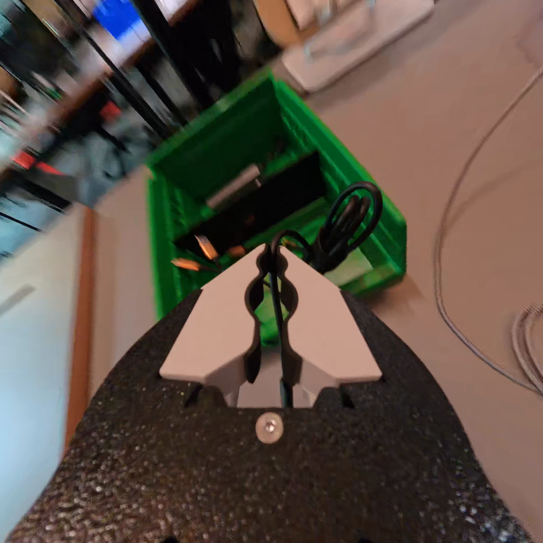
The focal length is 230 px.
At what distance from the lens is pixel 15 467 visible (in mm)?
320

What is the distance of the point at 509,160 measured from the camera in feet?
0.767

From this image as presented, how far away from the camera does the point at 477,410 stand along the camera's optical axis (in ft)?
0.574

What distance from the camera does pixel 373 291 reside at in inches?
7.94

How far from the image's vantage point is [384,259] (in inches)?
8.01

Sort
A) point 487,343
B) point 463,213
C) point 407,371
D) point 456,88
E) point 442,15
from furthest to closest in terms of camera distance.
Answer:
1. point 442,15
2. point 456,88
3. point 463,213
4. point 487,343
5. point 407,371

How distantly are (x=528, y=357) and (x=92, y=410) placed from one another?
0.891 ft

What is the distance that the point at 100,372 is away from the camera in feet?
1.161

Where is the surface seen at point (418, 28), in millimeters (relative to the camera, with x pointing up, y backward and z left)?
(379, -356, -231)

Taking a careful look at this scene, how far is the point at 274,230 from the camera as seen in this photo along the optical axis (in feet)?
1.042

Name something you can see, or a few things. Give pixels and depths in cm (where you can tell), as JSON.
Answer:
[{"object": "thin black cable", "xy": [276, 305]}, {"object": "green bin", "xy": [389, 231], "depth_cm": 17.2}]

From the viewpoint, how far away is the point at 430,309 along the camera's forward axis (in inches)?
8.38

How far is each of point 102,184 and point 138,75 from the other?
5.327 ft

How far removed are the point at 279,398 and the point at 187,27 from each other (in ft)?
5.854

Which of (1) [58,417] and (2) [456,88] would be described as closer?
(2) [456,88]

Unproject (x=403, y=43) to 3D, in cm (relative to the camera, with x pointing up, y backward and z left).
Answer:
(35.9, -35.9, -20.7)

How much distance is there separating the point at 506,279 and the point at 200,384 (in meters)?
0.263

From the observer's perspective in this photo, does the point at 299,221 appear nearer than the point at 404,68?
Yes
